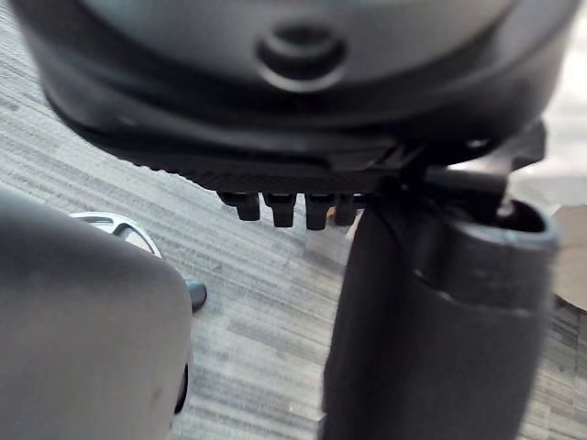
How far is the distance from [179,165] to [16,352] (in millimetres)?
121

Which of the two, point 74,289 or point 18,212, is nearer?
point 18,212

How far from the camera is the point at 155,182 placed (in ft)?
1.949

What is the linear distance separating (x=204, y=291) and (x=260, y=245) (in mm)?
158

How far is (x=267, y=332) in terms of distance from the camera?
626 millimetres

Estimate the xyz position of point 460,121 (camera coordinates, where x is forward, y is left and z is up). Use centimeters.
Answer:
(4.9, -2.8, 2.0)

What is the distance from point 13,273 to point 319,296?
1.963ft

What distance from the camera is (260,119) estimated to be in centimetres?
5.1

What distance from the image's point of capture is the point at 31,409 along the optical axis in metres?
0.115

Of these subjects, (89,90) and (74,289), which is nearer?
(89,90)

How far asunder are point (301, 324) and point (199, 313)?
232 millimetres

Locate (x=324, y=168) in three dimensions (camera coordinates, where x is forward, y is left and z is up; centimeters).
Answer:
(6.0, -0.4, 1.5)

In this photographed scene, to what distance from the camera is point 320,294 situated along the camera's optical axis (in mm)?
673

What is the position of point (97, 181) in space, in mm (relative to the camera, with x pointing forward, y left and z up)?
(565, 430, 109)

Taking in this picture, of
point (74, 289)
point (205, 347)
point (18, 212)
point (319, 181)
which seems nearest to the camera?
point (319, 181)

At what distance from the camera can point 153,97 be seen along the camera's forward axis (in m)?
0.048

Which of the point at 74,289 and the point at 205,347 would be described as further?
the point at 205,347

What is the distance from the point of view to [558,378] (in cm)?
88.0

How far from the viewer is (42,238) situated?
12.5 cm

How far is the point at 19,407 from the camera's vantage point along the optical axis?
0.361 feet

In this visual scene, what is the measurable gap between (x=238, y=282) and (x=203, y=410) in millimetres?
270

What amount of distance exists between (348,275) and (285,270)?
1.939 feet

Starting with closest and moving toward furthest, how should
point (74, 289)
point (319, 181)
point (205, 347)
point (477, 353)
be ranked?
point (477, 353) → point (319, 181) → point (74, 289) → point (205, 347)
